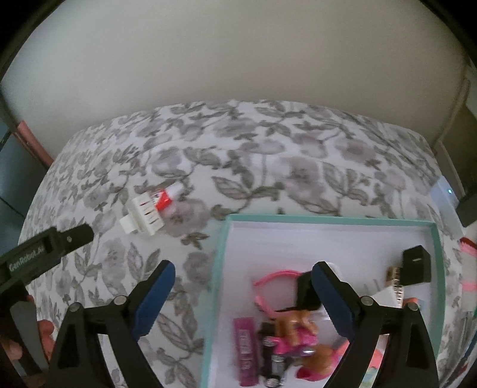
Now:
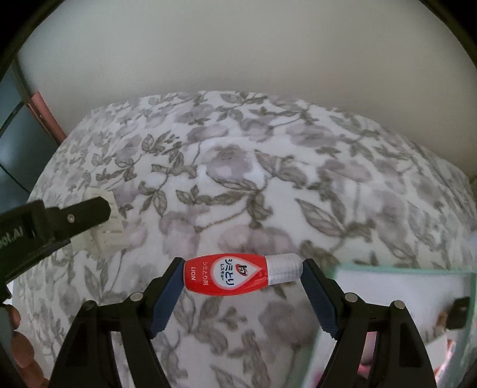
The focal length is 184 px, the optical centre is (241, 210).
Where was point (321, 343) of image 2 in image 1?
[233, 287]
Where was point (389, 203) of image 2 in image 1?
[298, 166]
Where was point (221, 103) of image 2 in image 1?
[170, 115]
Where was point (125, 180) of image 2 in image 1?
[101, 184]
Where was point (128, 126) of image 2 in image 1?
[103, 144]
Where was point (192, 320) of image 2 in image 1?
[140, 273]
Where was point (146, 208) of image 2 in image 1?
[115, 202]
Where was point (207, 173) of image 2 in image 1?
[152, 170]
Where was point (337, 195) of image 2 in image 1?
[246, 168]
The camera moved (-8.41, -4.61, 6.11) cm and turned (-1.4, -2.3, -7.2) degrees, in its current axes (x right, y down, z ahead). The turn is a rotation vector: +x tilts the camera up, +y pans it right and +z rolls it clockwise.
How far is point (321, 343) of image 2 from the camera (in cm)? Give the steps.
In image 1: (233, 287)
Lens distortion: too large to triangulate
Depth by eye ≈ 12.3 cm
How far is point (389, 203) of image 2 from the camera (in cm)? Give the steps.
In image 1: (298, 166)
Lens distortion: too large to triangulate
Depth by eye ≈ 16.8 cm
